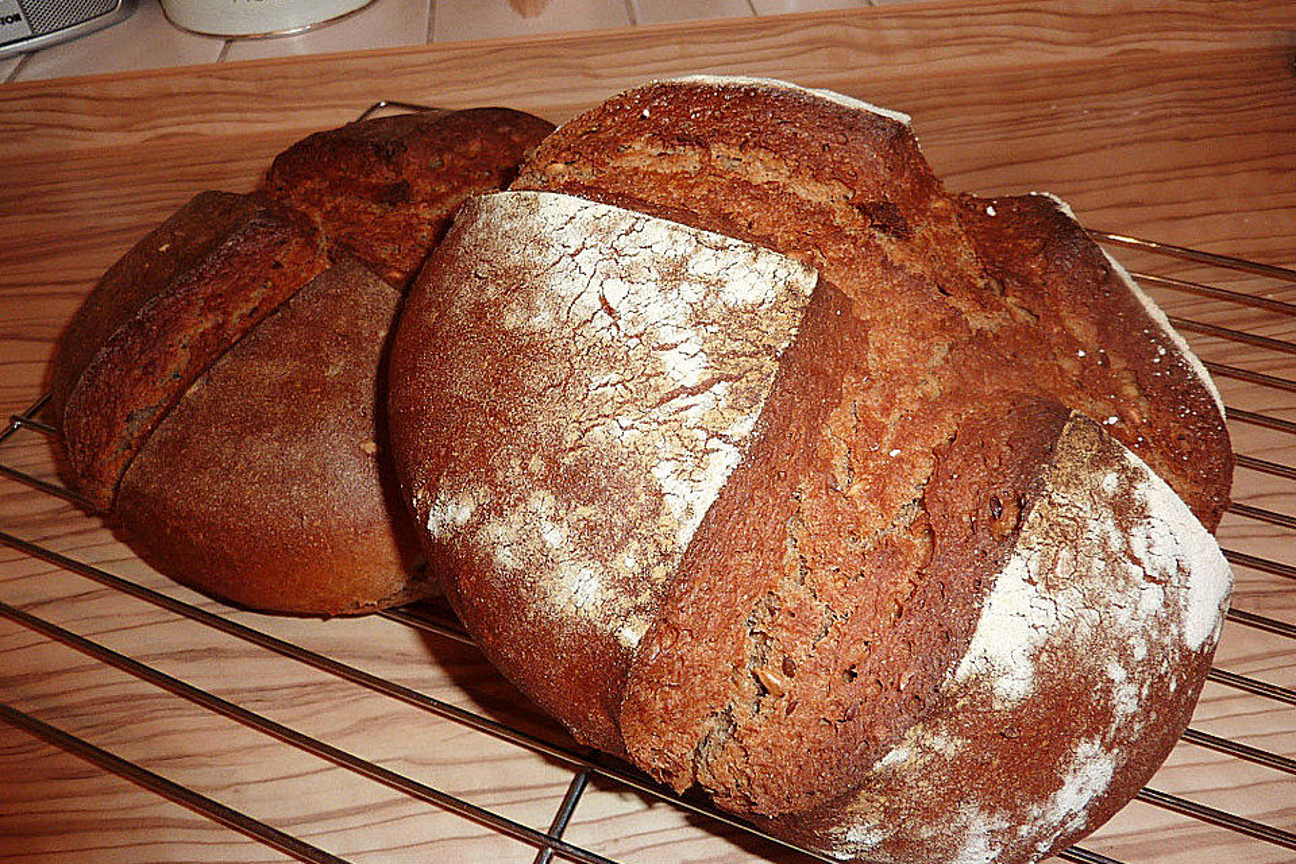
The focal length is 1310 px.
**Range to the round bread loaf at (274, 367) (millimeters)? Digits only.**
431

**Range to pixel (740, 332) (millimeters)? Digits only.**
355

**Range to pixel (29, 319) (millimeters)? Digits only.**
574

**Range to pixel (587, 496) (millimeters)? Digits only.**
349

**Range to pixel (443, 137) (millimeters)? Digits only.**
476

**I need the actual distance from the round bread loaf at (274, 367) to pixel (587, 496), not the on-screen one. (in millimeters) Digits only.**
140

